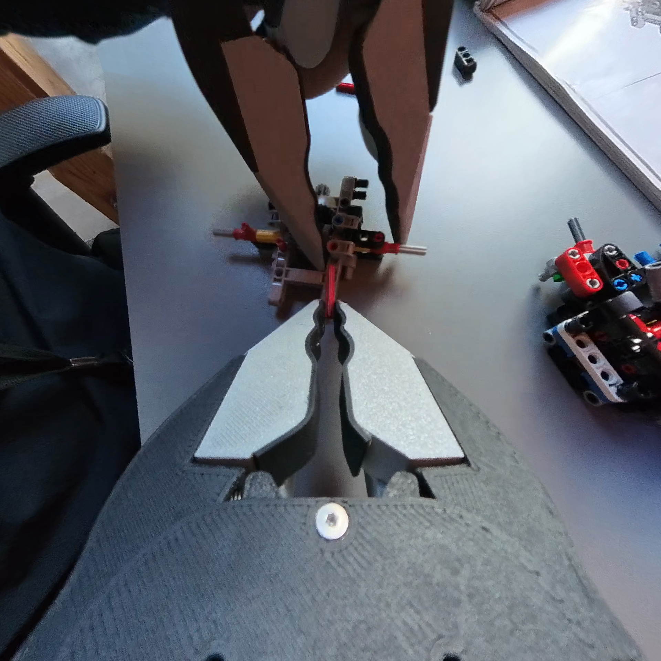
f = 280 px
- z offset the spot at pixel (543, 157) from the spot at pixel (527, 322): 29 millimetres.
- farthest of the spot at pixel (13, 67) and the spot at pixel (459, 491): The spot at pixel (13, 67).
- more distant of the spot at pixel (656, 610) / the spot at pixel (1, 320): The spot at pixel (1, 320).
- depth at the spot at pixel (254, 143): 115 millimetres.
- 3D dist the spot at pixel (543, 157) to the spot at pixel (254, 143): 185 millimetres.
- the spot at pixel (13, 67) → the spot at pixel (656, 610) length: 1282 millimetres.
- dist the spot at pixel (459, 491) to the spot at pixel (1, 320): 279 millimetres.
